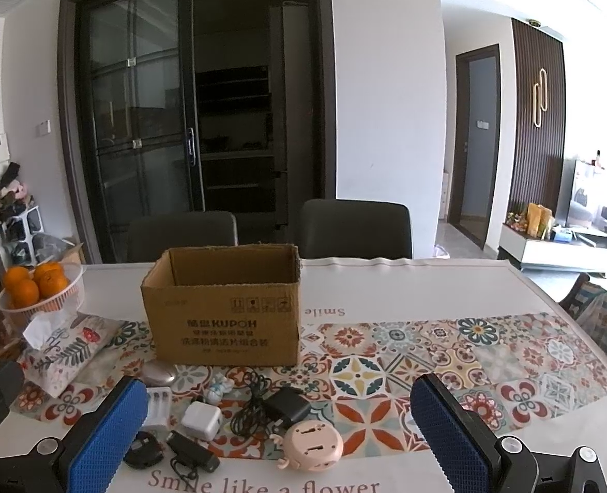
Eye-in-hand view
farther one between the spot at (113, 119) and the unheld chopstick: no unheld chopstick visible
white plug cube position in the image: (201, 419)
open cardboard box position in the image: (224, 308)
